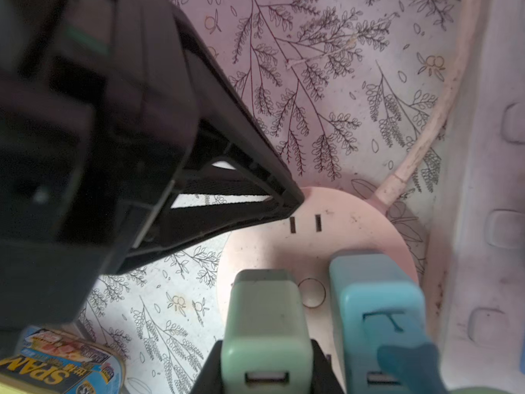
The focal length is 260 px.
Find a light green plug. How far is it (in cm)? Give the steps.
Pixel: (268, 350)
Edges: (221, 358), (312, 358)
Size in the image = 312 - 221 = 91 px
Real size ≈ 2.5 cm
Distance from the camera = focal length * real size / size in the image = 260 * 2.5 / 91 = 7.1 cm
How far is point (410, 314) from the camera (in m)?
0.080
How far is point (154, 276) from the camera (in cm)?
17.8
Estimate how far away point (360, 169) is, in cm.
15.0
